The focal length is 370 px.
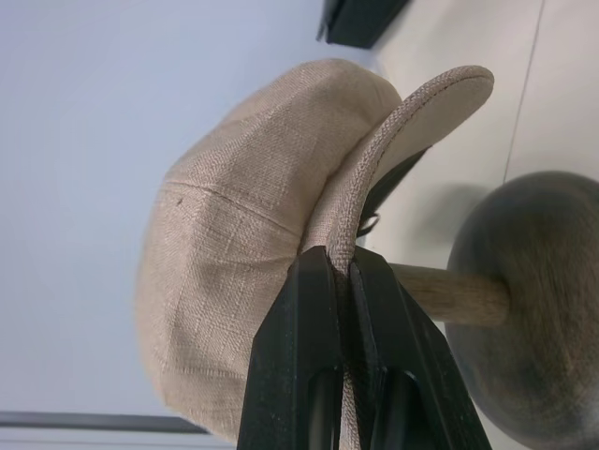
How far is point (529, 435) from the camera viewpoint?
195mm

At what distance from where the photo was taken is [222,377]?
10.9 cm

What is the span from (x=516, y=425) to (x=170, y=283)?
0.205 metres

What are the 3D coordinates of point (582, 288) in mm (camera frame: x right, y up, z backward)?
(130, -28, -168)

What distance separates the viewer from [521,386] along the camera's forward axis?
0.641 ft

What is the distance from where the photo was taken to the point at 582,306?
0.548 feet

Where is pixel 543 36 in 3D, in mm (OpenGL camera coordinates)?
(159, 125, -239)

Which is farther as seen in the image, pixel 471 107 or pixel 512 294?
pixel 512 294

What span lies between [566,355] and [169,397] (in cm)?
17.5

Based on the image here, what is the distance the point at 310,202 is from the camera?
12.5 cm

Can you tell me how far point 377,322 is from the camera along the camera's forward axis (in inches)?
2.59

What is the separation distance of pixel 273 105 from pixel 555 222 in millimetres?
159

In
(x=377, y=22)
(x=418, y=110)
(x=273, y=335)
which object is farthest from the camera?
(x=377, y=22)

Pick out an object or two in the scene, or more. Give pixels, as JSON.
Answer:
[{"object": "brim", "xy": [375, 178]}]

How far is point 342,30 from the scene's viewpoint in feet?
1.804

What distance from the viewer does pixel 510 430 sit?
0.211m

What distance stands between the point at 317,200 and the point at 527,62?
220 mm

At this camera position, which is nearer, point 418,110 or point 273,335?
point 273,335
